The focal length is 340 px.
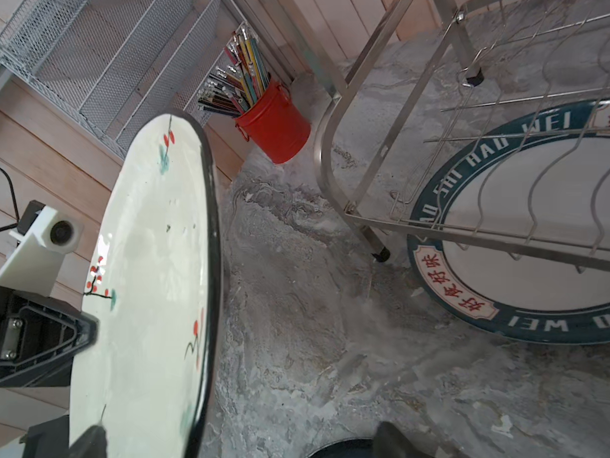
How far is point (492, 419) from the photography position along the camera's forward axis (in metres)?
0.26

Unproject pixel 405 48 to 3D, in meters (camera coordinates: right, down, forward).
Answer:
(0.148, -0.262, 0.588)

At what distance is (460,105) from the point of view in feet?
1.48

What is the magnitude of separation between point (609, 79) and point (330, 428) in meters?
0.38

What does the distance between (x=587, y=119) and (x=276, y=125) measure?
0.38 meters

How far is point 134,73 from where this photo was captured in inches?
21.39

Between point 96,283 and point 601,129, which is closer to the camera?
point 96,283

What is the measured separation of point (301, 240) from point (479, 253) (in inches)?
8.75

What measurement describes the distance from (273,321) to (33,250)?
0.921 feet

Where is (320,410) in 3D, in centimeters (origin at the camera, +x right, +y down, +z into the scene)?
(1.2, 17.0, 33.2)

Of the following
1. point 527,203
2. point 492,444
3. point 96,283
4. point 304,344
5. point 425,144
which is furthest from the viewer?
point 425,144

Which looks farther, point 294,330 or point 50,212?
point 294,330

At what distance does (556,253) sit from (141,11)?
71.6 centimetres

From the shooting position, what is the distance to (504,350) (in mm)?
283

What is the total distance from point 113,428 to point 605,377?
30.1cm

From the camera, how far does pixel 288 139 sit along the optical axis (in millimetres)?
605

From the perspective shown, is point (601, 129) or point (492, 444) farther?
point (601, 129)

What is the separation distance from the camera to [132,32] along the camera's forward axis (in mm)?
501

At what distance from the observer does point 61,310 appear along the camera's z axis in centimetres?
21.5

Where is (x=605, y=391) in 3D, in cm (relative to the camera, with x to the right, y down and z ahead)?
(18.0, 9.5, 24.4)

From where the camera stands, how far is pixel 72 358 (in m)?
0.21

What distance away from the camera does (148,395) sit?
134 mm

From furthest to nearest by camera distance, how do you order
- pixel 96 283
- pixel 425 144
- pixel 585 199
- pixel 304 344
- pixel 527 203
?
pixel 425 144 → pixel 304 344 → pixel 527 203 → pixel 585 199 → pixel 96 283
